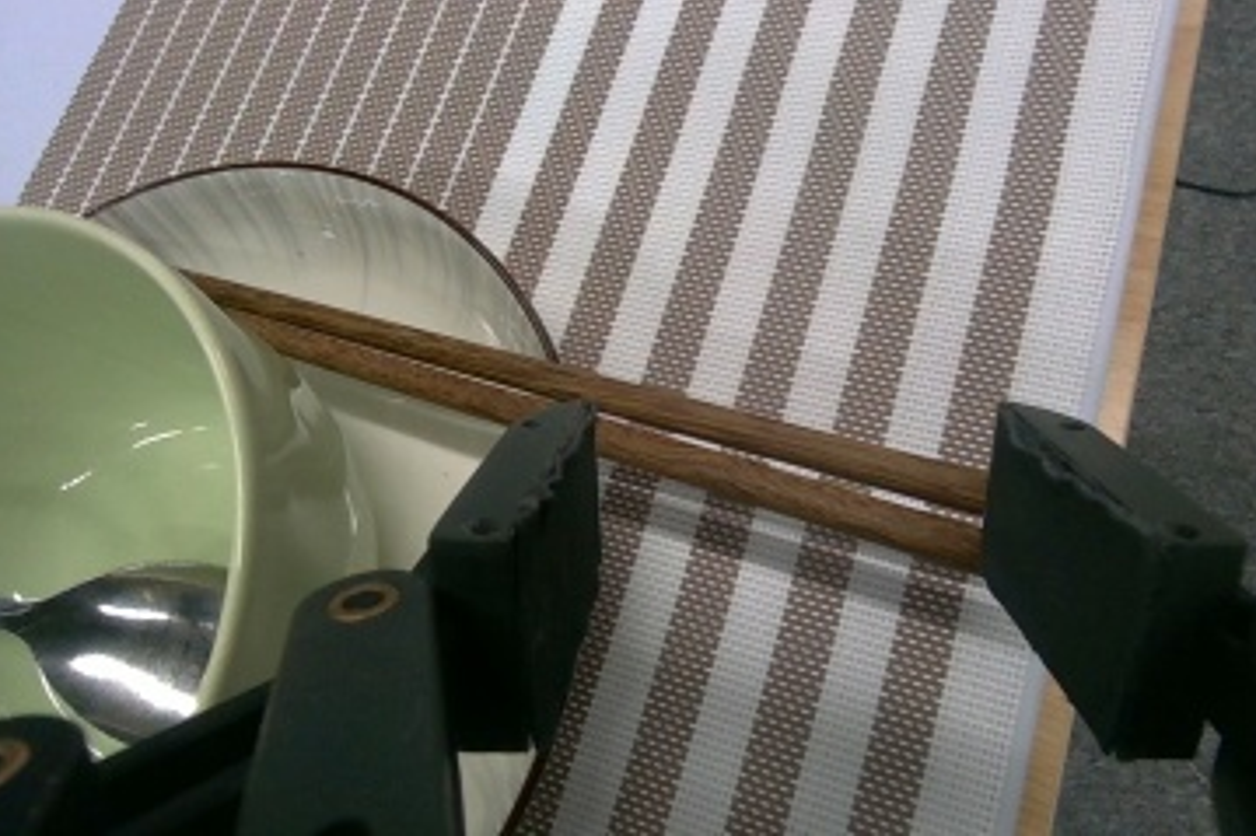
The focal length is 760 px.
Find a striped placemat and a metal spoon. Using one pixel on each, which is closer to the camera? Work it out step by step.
Striped placemat: pixel (827, 155), depth ≈ 18.3 cm
Metal spoon: pixel (110, 641), depth ≈ 13.9 cm
Depths: 13.9 < 18.3
Closer: metal spoon
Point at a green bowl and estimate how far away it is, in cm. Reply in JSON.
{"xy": [110, 400], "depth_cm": 16.4}
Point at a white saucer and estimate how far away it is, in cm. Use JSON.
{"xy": [400, 260], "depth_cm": 17.6}
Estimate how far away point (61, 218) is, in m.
0.121
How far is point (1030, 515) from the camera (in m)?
0.087
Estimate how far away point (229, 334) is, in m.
0.116
